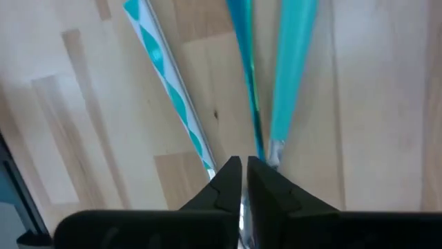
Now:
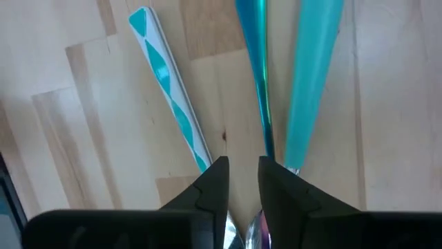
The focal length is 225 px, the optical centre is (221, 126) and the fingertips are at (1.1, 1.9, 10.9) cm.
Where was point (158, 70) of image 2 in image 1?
[152, 53]
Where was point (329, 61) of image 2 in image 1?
[307, 52]
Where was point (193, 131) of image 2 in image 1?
[186, 109]
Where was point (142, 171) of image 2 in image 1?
[141, 150]
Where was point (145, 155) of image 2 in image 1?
[143, 135]
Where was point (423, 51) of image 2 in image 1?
[392, 34]
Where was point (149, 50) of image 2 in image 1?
[143, 34]
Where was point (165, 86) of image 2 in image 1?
[159, 67]
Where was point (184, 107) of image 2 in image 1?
[177, 87]
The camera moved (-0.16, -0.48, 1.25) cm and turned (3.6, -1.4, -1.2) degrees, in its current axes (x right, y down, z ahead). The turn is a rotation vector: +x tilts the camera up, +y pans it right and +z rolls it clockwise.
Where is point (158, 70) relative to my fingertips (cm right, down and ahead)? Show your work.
In image 1: (152, 53)
Lens distortion: small
Without the rotation = (152, 53) rotated by (-3.6, 1.4, 1.2) degrees = (161, 67)
Shift in x = 161 - 158 = 3 px, too small to triangulate
Depth: about 13.0 cm
Right of the camera = (x - centre x) * depth / focal length = (158 - 221) * 13.0 / 225 = -3.6 cm
Down from the camera = (y - centre y) * depth / focal length = (70 - 126) * 13.0 / 225 = -3.2 cm
From the fingertips = (right, down, depth) - fingertips = (-3.6, -3.2, 13.0) - (1.1, 1.9, 10.9) = (-4.7, -5.1, 2.1) cm
Between the fingers? no
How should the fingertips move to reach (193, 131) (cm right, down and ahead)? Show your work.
In image 1: (186, 109)
Lens distortion: small
Without the rotation = (186, 109) rotated by (-3.6, 1.4, 1.2) degrees = (192, 123)
Shift in y = 123 - 131 = -8 px, too small to triangulate
Depth: about 13.6 cm
Right of the camera = (x - centre x) * depth / focal length = (193 - 221) * 13.6 / 225 = -1.7 cm
Down from the camera = (y - centre y) * depth / focal length = (131 - 126) * 13.6 / 225 = 0.3 cm
From the fingertips = (right, down, depth) - fingertips = (-1.7, 0.3, 13.6) - (1.1, 1.9, 10.9) = (-2.8, -1.6, 2.7) cm
Between the fingers? no
